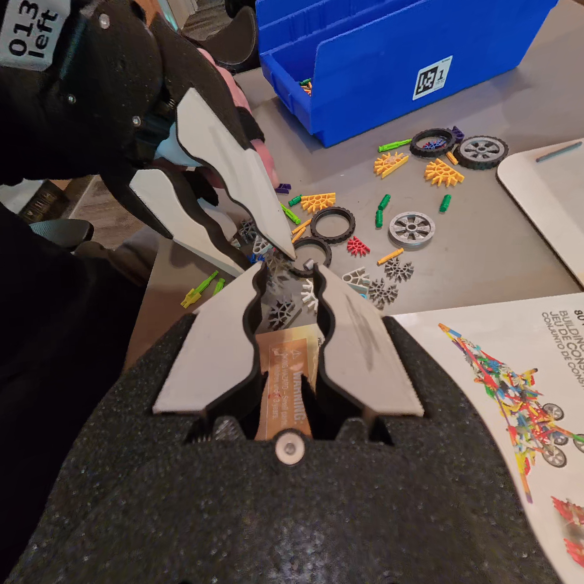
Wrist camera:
Query: Could you estimate how far pixel (312, 547) is from the camera, in cm? Number only.
Result: 3.9
Query: Could you estimate how far pixel (472, 193) is from the camera, in cm? Number only.
Result: 23.3
Query: Could you estimate how far pixel (487, 118) is from the camera, in cm? Number only.
Result: 27.7
